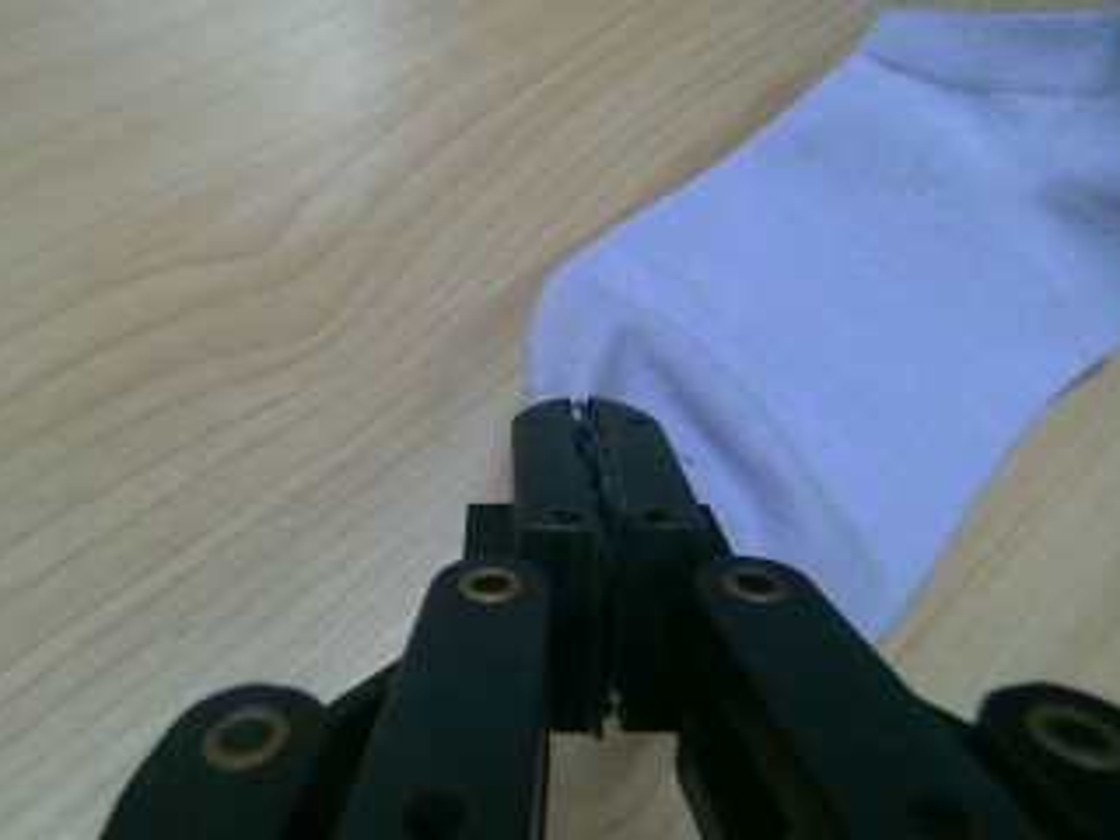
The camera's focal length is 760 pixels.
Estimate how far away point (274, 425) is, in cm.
14.4
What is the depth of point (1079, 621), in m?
0.14
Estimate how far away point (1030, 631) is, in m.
0.13
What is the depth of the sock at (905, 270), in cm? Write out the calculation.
True span ≈ 8.7 cm
Opposite edges: (767, 129), (1039, 407)
Span in pixels = √((1039 - 767)² + (407 - 129)²) = 389 px
Depth = focal length × true span / span in pixels = 760 × 8.7 / 389 = 17.0 cm
